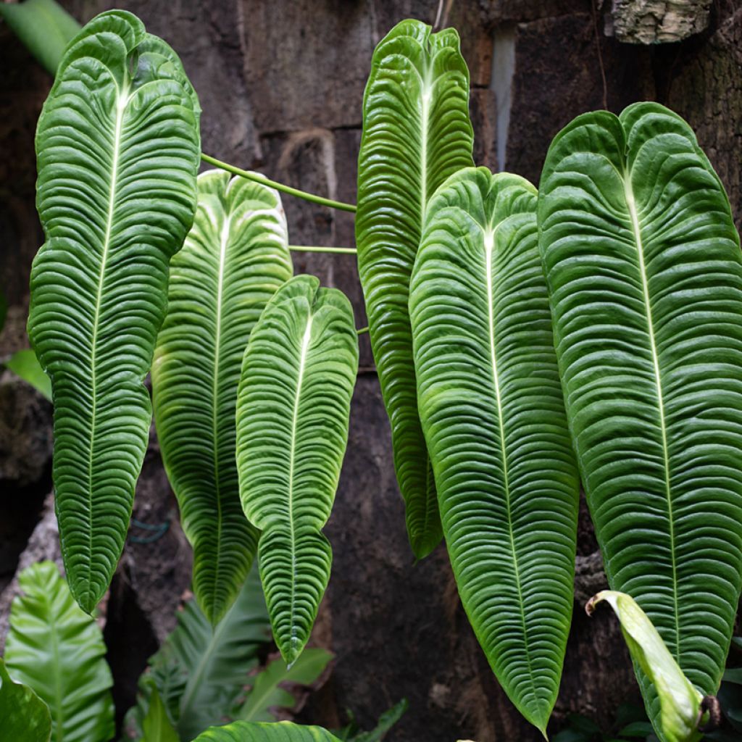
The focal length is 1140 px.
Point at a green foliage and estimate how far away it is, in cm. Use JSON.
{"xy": [109, 269], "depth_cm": 126.8}
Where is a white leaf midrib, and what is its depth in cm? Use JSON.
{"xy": [96, 317], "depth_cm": 125.5}
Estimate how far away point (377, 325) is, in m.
1.339
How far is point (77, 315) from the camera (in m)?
1.255
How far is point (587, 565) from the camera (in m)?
1.747
